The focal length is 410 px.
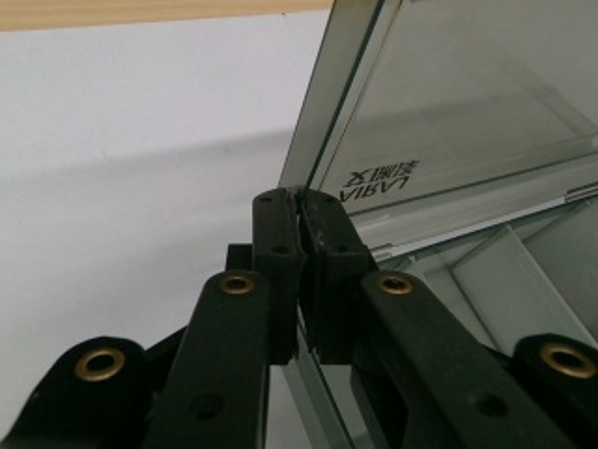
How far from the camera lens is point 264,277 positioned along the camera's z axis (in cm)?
7.7

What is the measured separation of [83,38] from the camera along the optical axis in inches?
8.78

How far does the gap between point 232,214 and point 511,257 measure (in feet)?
0.385

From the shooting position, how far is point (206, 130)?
209 mm

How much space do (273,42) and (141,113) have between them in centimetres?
10.7

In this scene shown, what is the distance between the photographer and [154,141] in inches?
7.76

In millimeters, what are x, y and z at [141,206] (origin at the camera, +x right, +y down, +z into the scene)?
(-71, -8, 177)

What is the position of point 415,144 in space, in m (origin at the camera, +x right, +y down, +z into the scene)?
(0.040, -0.027, 0.143)

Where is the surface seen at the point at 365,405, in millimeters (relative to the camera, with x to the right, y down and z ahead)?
(12, 33, 75)

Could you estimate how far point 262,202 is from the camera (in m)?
0.106

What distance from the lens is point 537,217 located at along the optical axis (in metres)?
0.186

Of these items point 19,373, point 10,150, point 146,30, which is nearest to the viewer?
point 19,373

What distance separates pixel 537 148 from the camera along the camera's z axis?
19.6cm

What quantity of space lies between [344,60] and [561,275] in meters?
0.168

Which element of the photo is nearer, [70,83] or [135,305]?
[135,305]

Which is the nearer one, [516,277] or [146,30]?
[516,277]

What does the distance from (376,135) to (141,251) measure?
0.348 ft

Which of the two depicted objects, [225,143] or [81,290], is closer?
[81,290]

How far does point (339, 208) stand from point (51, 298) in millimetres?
118

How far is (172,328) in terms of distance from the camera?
153mm

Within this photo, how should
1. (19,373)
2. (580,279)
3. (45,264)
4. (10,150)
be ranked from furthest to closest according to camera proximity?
(580,279), (10,150), (45,264), (19,373)

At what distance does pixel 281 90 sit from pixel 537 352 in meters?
0.207

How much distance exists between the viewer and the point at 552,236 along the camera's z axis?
0.659ft
